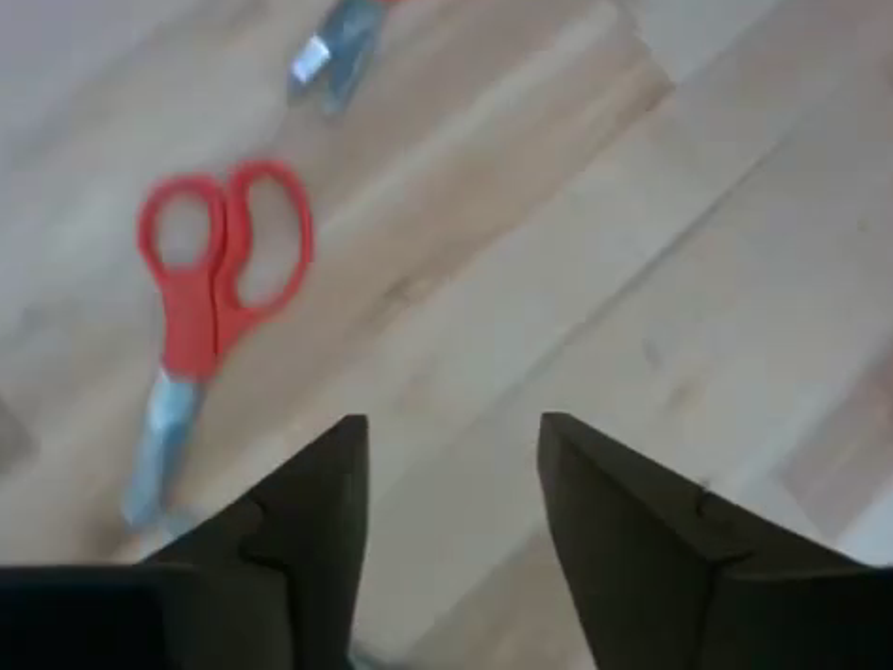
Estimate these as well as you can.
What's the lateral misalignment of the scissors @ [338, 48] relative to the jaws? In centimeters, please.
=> left: 3.6
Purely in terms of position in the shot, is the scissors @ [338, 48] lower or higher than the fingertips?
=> higher
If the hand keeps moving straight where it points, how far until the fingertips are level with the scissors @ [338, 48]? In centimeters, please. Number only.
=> 14.8
